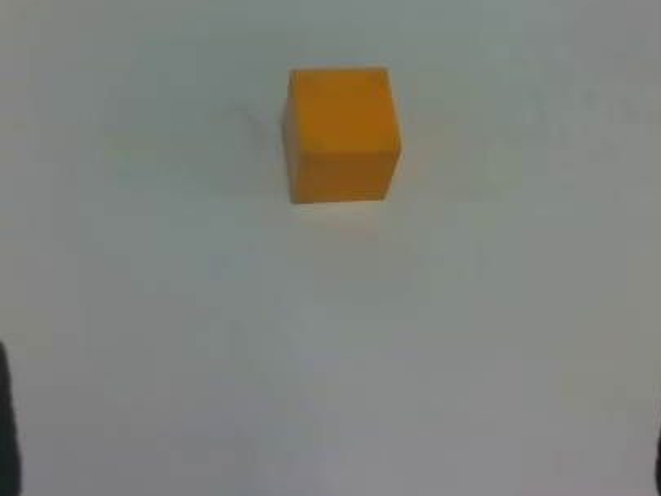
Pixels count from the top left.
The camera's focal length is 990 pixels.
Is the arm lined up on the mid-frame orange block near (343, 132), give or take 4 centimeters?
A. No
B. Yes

A

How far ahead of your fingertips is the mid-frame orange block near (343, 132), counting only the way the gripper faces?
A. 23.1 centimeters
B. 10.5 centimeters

A

